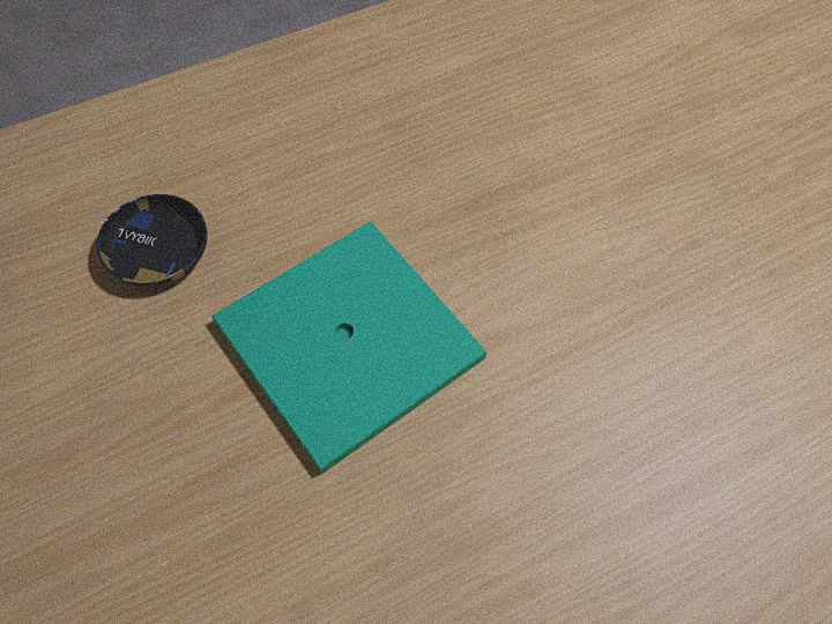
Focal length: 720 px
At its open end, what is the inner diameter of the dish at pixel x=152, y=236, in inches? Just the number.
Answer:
2
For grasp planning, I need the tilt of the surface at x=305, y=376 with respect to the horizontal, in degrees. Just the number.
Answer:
0
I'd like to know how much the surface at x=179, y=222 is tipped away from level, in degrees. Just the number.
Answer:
2
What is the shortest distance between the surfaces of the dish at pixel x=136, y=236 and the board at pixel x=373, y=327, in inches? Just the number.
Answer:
1
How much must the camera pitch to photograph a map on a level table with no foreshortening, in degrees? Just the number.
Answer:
29
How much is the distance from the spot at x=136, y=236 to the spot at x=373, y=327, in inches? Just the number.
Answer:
6
